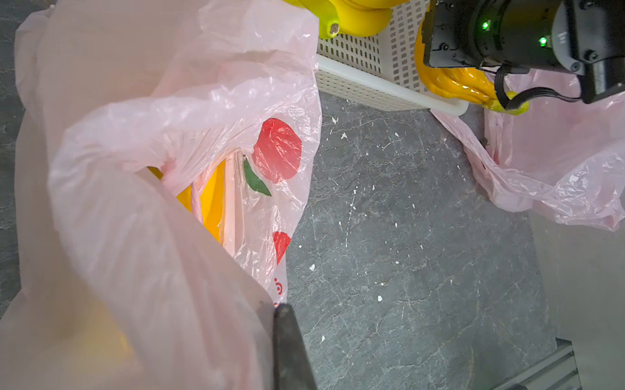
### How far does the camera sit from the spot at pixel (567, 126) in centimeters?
roughly 59 centimetres

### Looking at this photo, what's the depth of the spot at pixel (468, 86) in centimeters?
roughly 34 centimetres

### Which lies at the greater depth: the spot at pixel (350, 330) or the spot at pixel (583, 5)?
the spot at pixel (350, 330)

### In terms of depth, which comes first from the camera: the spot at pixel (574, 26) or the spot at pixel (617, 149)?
the spot at pixel (574, 26)

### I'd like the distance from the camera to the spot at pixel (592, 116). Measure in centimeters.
roughly 57 centimetres

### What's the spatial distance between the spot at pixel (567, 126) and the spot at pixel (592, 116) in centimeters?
roughly 3 centimetres

